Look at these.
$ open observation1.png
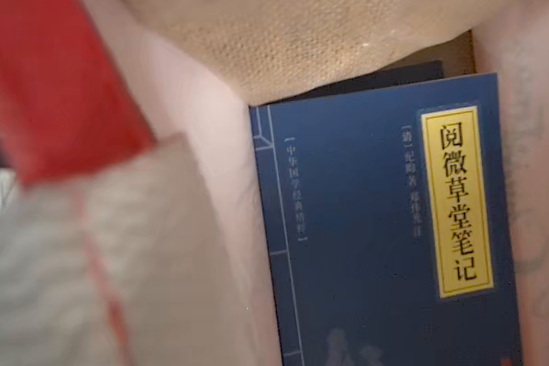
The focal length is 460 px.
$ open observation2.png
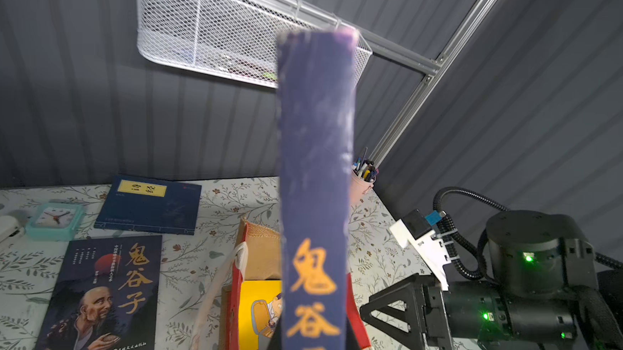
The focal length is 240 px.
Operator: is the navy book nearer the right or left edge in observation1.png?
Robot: right
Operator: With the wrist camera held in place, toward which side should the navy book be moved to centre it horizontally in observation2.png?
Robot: right
